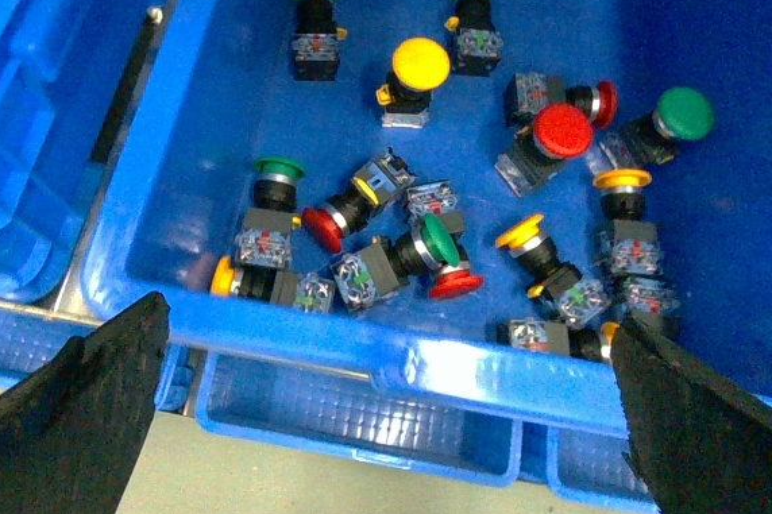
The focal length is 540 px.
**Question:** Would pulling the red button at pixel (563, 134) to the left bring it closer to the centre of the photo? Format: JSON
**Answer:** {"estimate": "yes"}

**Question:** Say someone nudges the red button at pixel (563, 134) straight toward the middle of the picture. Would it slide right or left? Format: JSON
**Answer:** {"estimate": "left"}

